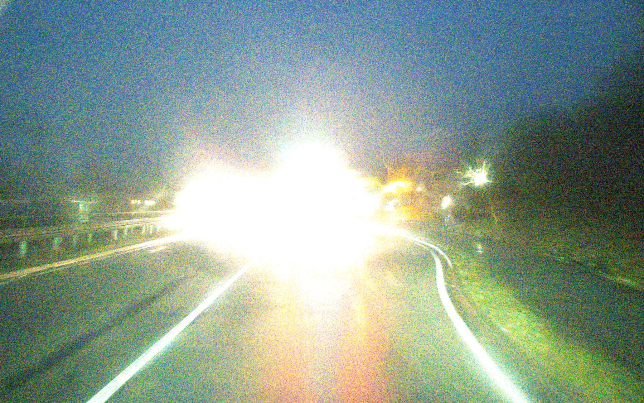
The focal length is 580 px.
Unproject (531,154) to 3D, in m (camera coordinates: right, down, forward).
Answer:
(16.33, -3.48, 44.85)

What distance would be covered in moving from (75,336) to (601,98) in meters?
25.0

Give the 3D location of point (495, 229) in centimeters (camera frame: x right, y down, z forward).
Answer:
(1031, 160, 3410)

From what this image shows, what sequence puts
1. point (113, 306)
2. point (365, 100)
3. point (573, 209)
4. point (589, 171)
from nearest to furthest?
point (113, 306), point (589, 171), point (573, 209), point (365, 100)

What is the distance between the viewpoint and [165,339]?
673cm

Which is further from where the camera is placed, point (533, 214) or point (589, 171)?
point (533, 214)

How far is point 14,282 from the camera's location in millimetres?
10941

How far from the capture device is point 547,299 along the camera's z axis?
9117 mm

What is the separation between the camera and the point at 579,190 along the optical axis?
85.7ft

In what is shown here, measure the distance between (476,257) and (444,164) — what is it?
3684cm

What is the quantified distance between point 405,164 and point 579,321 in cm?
5559

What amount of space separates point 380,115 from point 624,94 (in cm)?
3304

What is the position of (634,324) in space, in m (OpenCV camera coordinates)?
(3.91, 1.47, 7.19)

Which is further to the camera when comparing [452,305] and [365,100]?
[365,100]

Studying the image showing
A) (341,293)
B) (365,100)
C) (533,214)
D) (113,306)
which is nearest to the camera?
(113,306)

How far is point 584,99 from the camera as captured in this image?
25.9 metres

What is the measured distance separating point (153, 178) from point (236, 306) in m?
28.8

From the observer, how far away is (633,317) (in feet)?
25.1

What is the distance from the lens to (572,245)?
2136cm

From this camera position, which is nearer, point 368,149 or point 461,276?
point 461,276

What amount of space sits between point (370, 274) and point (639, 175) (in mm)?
13721

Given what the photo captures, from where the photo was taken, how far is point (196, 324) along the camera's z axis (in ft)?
25.3

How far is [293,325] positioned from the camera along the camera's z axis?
7546 mm
